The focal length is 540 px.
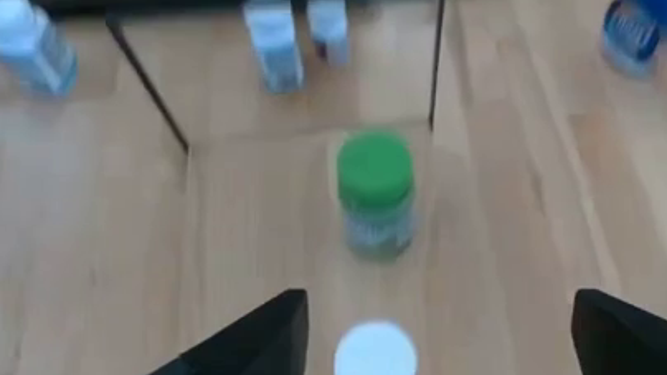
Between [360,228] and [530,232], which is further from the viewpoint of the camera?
[530,232]

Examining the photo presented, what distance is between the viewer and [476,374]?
0.38m

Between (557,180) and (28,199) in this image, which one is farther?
(28,199)

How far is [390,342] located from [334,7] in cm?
33.0

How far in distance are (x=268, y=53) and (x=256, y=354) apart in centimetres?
44.4

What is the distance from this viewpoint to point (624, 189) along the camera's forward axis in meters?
0.44

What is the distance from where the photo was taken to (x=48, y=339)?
0.44 metres

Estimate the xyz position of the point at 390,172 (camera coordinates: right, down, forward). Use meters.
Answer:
(0.034, -0.008, 0.314)

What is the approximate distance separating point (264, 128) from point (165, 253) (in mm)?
145

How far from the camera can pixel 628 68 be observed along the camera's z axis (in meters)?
0.50

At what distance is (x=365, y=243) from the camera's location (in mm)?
368

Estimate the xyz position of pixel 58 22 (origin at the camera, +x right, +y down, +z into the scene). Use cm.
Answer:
(-28.7, -17.2, 61.6)

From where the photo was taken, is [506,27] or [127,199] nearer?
[127,199]

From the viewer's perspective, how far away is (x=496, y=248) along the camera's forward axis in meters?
0.43

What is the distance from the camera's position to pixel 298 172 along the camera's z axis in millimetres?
435

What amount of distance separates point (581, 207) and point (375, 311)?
0.21 meters

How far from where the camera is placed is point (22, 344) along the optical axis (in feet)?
1.44
